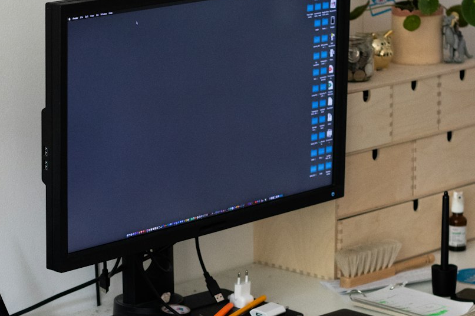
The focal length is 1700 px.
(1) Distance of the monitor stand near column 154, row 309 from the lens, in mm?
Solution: The camera is 2817 mm from the monitor stand near column 154, row 309.
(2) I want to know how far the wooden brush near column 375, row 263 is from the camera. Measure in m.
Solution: 3.076 m, roughly.
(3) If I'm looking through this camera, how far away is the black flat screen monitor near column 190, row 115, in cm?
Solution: Looks like 272.7 cm.
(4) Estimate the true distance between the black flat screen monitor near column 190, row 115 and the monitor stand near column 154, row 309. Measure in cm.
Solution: Straight line: 33.6 cm.
